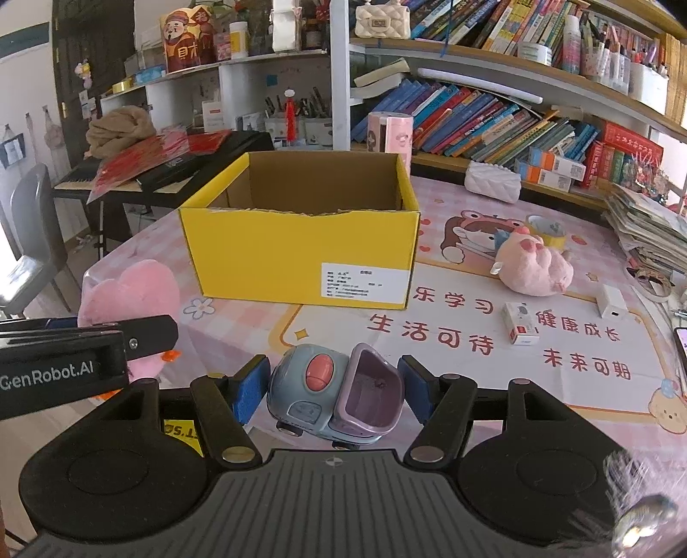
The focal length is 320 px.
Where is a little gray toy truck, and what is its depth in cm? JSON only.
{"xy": [335, 392], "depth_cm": 10.9}
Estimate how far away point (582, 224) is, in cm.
55.0
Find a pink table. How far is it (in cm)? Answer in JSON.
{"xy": [471, 344], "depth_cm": 30.4}
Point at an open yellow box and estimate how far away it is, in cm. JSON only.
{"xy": [300, 253], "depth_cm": 30.8}
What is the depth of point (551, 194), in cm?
60.4
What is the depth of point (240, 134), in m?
0.828
